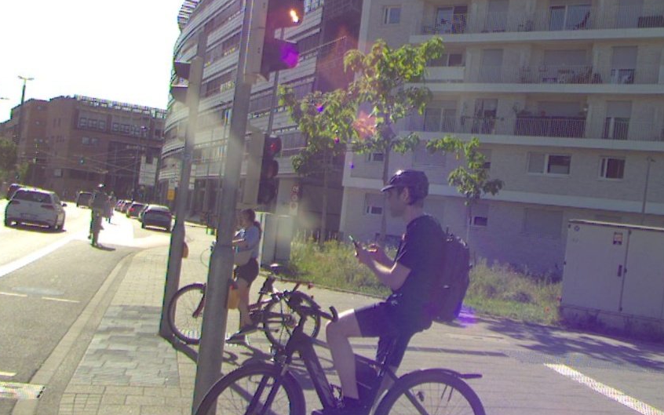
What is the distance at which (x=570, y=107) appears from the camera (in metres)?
41.4

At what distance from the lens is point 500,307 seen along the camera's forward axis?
1613cm

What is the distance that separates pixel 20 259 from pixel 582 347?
11799mm

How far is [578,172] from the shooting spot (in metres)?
40.1

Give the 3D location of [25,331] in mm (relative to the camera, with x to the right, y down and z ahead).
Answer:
(-3355, 1320, 8749)

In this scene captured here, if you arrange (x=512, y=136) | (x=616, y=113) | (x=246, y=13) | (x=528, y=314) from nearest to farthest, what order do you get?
(x=246, y=13) < (x=528, y=314) < (x=616, y=113) < (x=512, y=136)

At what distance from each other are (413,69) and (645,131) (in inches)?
979

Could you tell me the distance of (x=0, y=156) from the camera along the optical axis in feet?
250

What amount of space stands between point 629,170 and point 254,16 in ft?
122

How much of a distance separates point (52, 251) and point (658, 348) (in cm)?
1498

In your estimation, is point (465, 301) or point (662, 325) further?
point (662, 325)

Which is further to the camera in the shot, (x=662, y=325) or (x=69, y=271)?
(x=69, y=271)

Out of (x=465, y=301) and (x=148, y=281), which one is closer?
(x=465, y=301)

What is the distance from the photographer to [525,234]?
42.1 metres

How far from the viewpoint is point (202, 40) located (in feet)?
30.3

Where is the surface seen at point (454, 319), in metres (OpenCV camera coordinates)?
(0.73, 0.64, 4.50)

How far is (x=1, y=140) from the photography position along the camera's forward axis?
251 feet

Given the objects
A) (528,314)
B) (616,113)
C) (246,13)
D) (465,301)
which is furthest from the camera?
(616,113)

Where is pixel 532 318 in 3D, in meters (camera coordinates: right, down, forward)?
(3.76, 1.99, 14.15)

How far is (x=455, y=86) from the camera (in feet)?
145

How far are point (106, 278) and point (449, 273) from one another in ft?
39.5

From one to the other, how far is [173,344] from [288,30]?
469 centimetres

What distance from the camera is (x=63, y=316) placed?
10.2 meters
